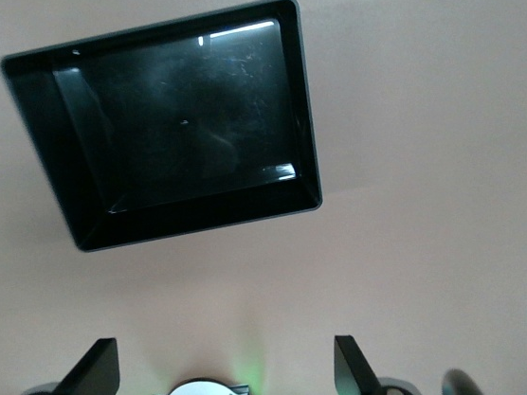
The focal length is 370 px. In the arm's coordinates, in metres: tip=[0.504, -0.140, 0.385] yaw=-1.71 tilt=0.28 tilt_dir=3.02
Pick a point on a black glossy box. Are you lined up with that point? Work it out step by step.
Black glossy box: at (169, 127)
Where the gripper would land: (238, 146)
Offset right in the image ≈ -0.096 m
Offset up in the image ≈ 0.028 m
Image right, in the arm's axes = (cos(yaw), sin(yaw)) = (cos(-1.71), sin(-1.71)) = (-0.139, -0.990)
Image up, in the arm's axes = (-sin(yaw), cos(yaw)) = (0.990, -0.139)
Move = offset right * image right + offset up * image up = -0.096 * (-0.139, -0.990) + 0.028 * (0.990, -0.139) = (0.041, 0.091) m
Goal = tip + move = (0.504, -0.140) + (0.041, 0.091) = (0.545, -0.049) m
Distance to move = sqrt(0.041^2 + 0.091^2) = 0.100 m
Lined up (within 0.02 m)? 0.100 >= 0.02, so no
